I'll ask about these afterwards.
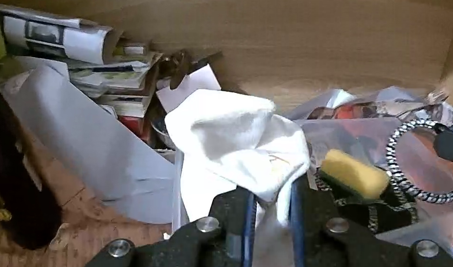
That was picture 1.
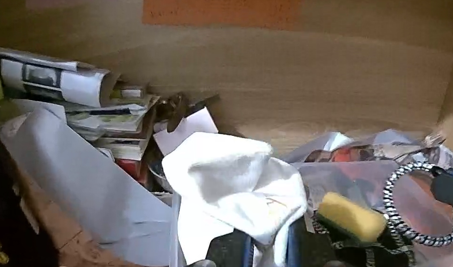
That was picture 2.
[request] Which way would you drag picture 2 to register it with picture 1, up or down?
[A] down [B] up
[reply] B
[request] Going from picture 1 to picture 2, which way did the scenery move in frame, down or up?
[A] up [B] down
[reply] B
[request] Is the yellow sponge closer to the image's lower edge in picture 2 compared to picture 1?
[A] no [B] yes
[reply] B
